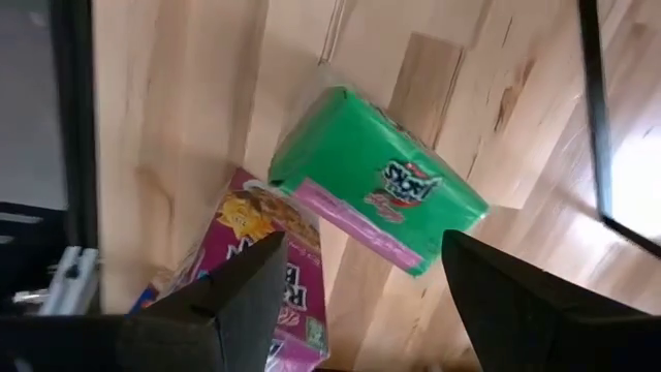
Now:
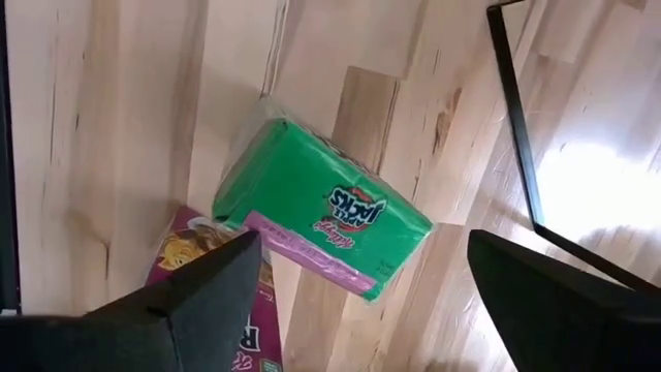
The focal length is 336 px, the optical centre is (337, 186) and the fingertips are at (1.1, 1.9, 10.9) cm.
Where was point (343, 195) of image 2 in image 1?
[397, 169]
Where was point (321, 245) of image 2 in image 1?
[371, 217]
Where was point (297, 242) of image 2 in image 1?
[347, 212]
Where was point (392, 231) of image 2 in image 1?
[445, 210]
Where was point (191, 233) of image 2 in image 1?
[247, 193]
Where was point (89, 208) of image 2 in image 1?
[157, 165]
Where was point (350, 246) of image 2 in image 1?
[400, 221]
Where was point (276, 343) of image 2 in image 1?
[321, 304]
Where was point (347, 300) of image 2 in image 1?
[391, 272]
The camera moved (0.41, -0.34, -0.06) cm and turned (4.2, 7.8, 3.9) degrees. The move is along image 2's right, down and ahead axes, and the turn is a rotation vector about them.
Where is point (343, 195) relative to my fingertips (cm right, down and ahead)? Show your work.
Match in image 1: (397, 169)
Lens distortion: small
With the camera's turn undone = (397, 169) rotated by (-4.2, -7.8, -3.9) degrees = (350, 191)
Shift in x = 350 - 343 = 7 px, too small to triangulate
Estimated depth: about 11.1 cm
Right of the camera = (x - centre x) * depth / focal length = (343 - 337) * 11.1 / 336 = 0.2 cm
Down from the camera = (y - centre y) * depth / focal length = (195 - 186) * 11.1 / 336 = 0.3 cm
Offset = (right, down, depth) - fingertips = (0.2, 0.3, 11.1) - (1.1, 1.9, 10.9) = (-0.9, -1.6, 0.2) cm
Between the fingers? maybe
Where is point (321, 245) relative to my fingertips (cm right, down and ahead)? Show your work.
Match in image 1: (371, 217)
Lens distortion: small
With the camera's turn undone = (371, 217) rotated by (-4.2, -7.8, -3.9) degrees = (328, 241)
Shift in x = 328 - 321 = 7 px, too small to triangulate
Estimated depth: about 11.5 cm
Right of the camera = (x - centre x) * depth / focal length = (321 - 337) * 11.5 / 336 = -0.5 cm
Down from the camera = (y - centre y) * depth / focal length = (245 - 186) * 11.5 / 336 = 2.0 cm
Offset = (right, down, depth) - fingertips = (-0.5, 2.0, 11.5) - (1.1, 1.9, 10.9) = (-1.6, 0.1, 0.6) cm
Between the fingers? yes
